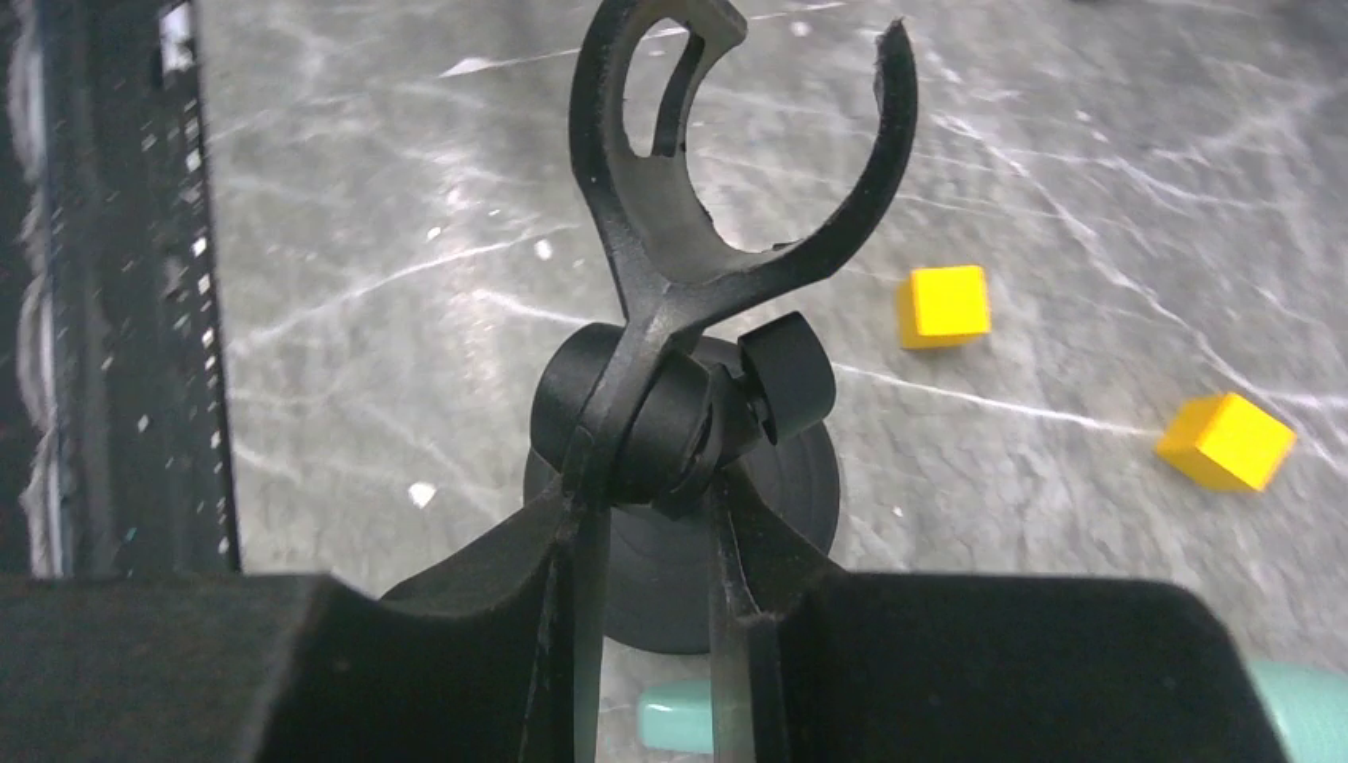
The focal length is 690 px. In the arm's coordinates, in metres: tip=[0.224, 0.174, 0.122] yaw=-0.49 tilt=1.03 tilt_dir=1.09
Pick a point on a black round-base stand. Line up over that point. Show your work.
Black round-base stand: pixel (657, 612)
Spot straight below the gripper: (659, 465)
Error right in the image ≈ -0.006 m
Error up in the image ≈ -0.048 m
Image right, in the arm's axes = (cos(yaw), sin(yaw)) = (cos(-0.49), sin(-0.49)) = (0.882, -0.471)
Image up, in the arm's axes = (-sin(yaw), cos(yaw)) = (0.471, 0.882)
Move = error right × image right + error up × image up = -0.006 × (0.882, -0.471) + (-0.048) × (0.471, 0.882) = (-0.028, -0.040) m
Target = tip + move = (0.224, 0.174) + (-0.028, -0.040) = (0.196, 0.134) m
Length of the move = √((-0.028)² + (-0.040)²) = 0.049 m
Lined up to begin with (within 0.02 m)? 0.049 ≥ 0.02, so no
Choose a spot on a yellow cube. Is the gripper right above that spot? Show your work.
Yellow cube: pixel (1223, 444)
Spot straight below the gripper: (659, 465)
Error right in the image ≈ 0.190 m
Error up in the image ≈ 0.009 m
Image right, in the arm's axes = (cos(yaw), sin(yaw)) = (cos(-0.49), sin(-0.49)) = (0.882, -0.471)
Image up, in the arm's axes = (-sin(yaw), cos(yaw)) = (0.471, 0.882)
Move = error right × image right + error up × image up = 0.190 × (0.882, -0.471) + 0.009 × (0.471, 0.882) = (0.172, -0.082) m
Target = tip + move = (0.224, 0.174) + (0.172, -0.082) = (0.396, 0.092) m
Length of the move = √(0.172² + (-0.082)²) = 0.191 m
Lined up (within 0.02 m)? 0.191 ≥ 0.02, so no
